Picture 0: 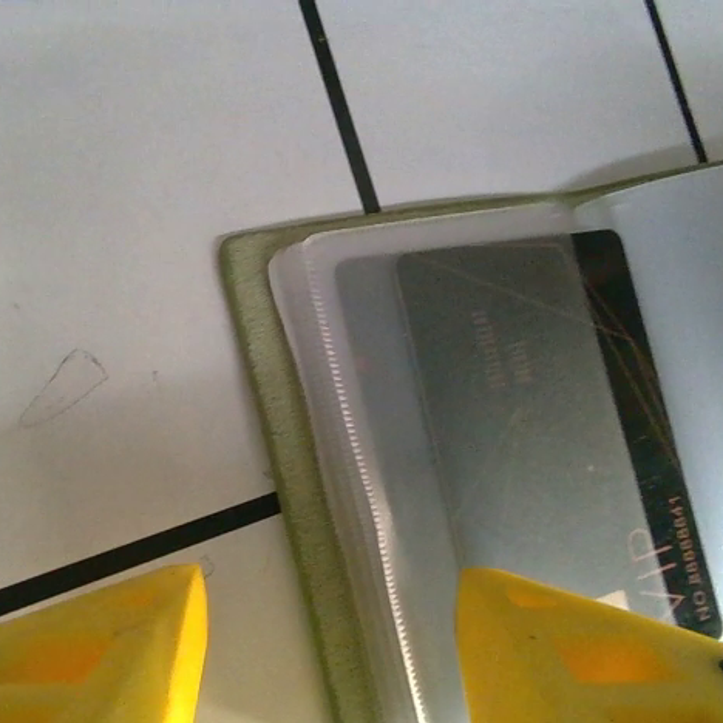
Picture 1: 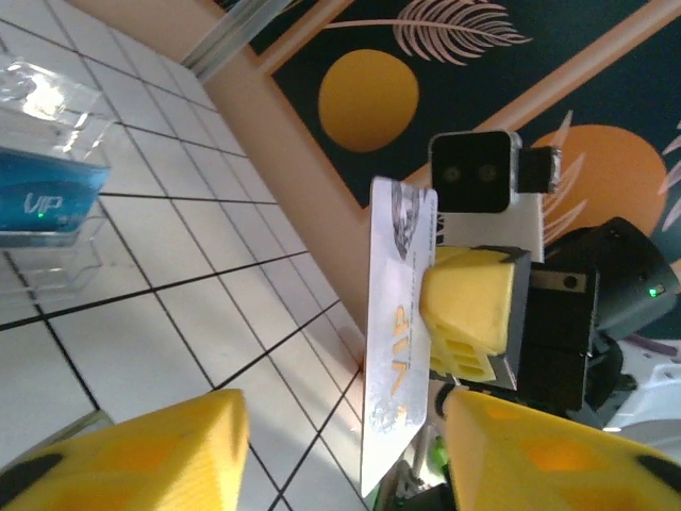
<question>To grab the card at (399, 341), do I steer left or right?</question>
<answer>Right</answer>
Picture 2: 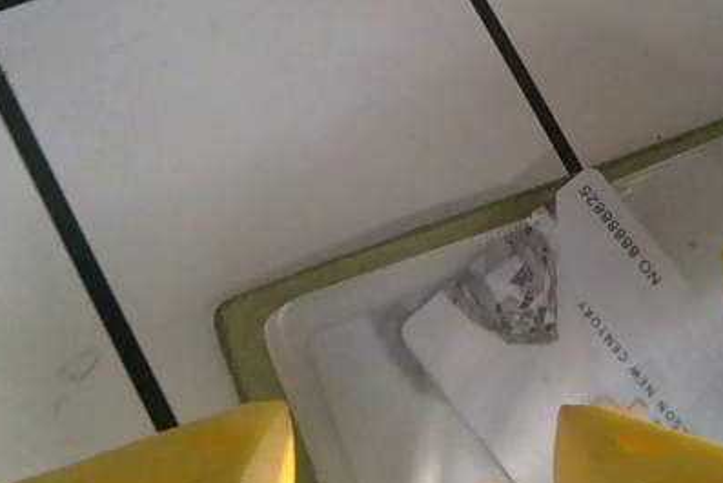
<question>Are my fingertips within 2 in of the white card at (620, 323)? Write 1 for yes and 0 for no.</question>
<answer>0</answer>
